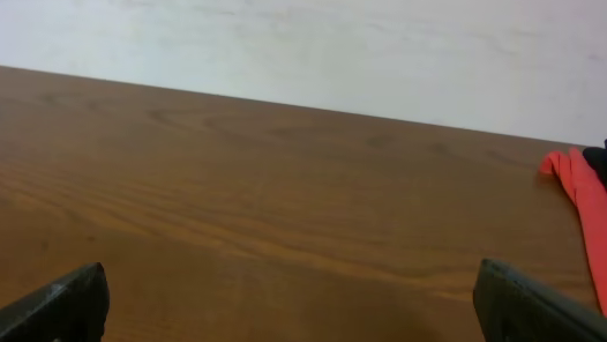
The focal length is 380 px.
Give me the depth of point [578, 233]. Answer: 0.393 m
For point [144, 260] and point [586, 213], whose distance to the camera is larger? Answer: point [586, 213]
How far back from the lens is point [15, 75]? Answer: 0.649 m
Compute the norm of the vector from point [15, 75] to point [586, 213]. Answer: 0.889 m
Next, the distance between point [132, 62] and point [85, 146]. Answer: 0.228 m
Which is further into the scene, point [9, 295] or point [85, 146]? Answer: point [85, 146]
If I'm looking through this camera, how far away is point [132, 62]? Answer: 0.629 m
